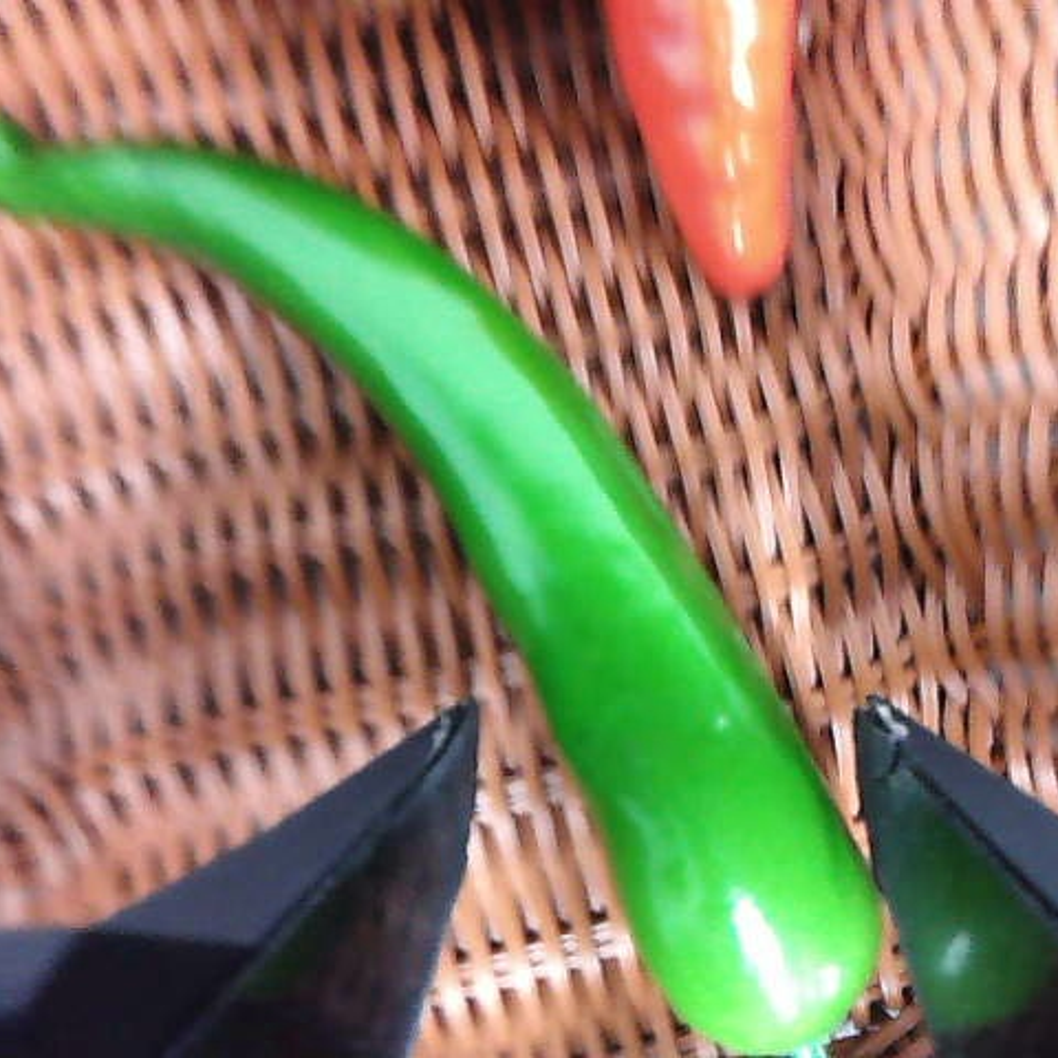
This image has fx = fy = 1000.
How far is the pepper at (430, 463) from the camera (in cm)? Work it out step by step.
Physical span ≈ 14.2 cm
Edge pixels: (161, 145), (866, 978)
Span in the image = √((866 - 161)² + (978 - 145)²) = 1091 px
Distance from the camera = focal length · physical span / span in the image = 1000 · 14.2 / 1091 = 13.0 cm
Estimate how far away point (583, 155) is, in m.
0.156
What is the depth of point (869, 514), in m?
0.160
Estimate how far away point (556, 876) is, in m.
0.154
